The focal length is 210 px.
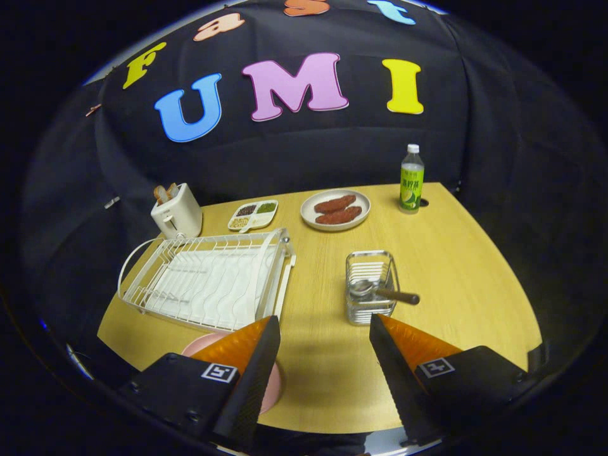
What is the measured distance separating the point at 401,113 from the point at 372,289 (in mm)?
734

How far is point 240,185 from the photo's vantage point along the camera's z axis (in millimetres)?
823

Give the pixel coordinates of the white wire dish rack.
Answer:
(208,278)

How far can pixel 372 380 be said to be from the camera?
20.3 centimetres

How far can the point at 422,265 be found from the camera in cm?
37.2

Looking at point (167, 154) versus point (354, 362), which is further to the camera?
point (167, 154)

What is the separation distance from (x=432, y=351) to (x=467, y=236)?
47.8 cm

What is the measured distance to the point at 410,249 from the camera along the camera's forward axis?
41.6 centimetres

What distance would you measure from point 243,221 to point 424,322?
573 mm

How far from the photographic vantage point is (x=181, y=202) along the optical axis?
0.565 m

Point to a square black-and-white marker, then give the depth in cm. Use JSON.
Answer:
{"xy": [219, 372], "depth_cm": 6.0}

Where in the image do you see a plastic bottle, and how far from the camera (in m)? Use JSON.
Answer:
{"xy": [411, 179], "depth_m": 0.458}

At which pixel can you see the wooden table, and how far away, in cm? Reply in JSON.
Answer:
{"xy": [472, 266], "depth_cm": 32.8}

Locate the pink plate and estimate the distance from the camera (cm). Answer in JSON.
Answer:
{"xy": [273, 386], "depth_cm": 21.7}

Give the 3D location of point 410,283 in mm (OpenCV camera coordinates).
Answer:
(200, 120, 345)

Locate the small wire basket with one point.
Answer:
(370, 285)

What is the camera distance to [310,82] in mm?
555

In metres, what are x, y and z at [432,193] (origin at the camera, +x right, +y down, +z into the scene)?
(0.425, -0.138, 0.588)

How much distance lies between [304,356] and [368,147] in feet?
2.538

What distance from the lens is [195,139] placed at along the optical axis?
681mm

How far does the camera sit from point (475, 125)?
1.854 ft

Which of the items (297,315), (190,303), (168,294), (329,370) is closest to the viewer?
(329,370)
